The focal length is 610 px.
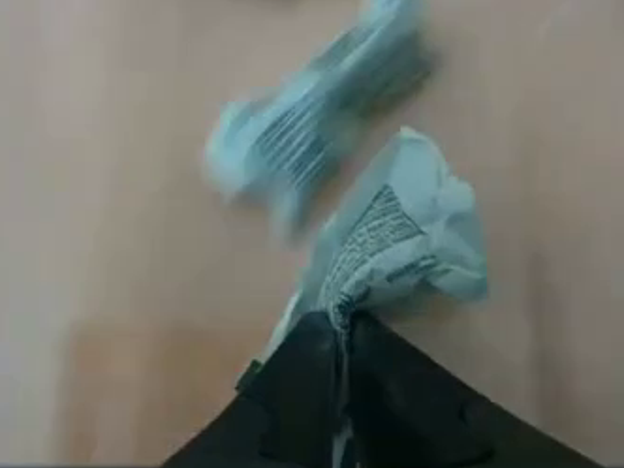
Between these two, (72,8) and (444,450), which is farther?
(72,8)

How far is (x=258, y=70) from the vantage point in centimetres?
12.3

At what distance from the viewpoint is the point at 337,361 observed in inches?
3.50

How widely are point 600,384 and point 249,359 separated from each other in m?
0.063

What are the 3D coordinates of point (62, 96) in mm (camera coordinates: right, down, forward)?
(-51, -28, 123)

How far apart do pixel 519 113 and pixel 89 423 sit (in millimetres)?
101

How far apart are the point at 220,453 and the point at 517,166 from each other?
8.3cm

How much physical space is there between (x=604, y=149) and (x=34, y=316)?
4.47 inches

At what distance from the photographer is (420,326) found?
0.112 metres

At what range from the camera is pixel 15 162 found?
4.72 inches

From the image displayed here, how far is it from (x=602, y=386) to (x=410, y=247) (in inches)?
1.68

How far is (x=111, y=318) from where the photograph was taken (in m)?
0.113

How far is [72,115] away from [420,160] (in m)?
0.070

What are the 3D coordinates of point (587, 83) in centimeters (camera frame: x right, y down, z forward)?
(5.4, -3.0, 12.2)

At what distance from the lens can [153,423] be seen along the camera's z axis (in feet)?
0.357

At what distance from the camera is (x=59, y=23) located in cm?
12.6

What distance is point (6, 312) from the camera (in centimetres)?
11.3

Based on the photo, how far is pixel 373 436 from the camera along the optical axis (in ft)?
0.274

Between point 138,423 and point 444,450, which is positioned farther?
point 138,423

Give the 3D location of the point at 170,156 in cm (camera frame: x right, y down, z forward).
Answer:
(-2.8, -1.5, 12.0)
